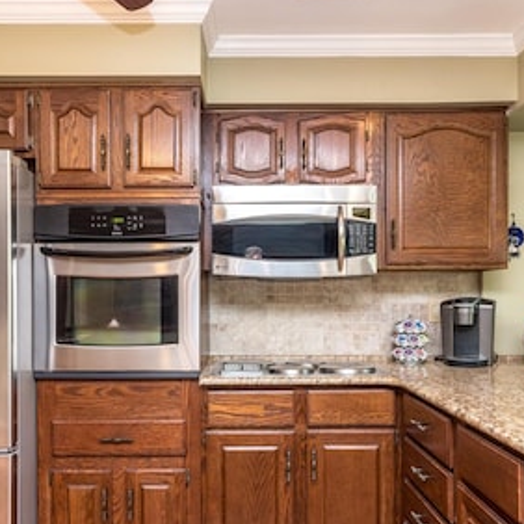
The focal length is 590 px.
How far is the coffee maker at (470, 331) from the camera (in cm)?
291.2
